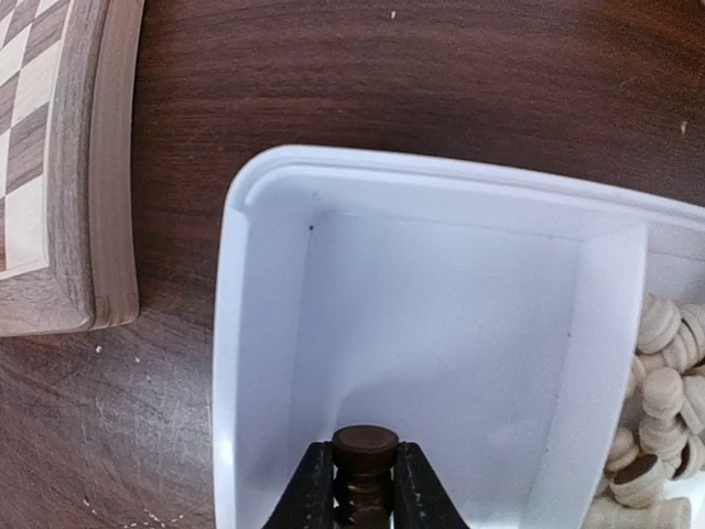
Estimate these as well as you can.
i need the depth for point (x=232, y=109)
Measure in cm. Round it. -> Estimated at 11 cm.
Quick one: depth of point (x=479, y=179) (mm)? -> Point (x=479, y=179) sits about 62 mm away.
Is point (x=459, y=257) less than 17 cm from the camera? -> yep
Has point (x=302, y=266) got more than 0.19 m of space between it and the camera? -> nope
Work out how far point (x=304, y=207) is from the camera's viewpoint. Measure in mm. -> Roughly 93 mm from the viewpoint.
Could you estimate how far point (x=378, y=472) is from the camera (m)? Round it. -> It's roughly 0.08 m from the lens.
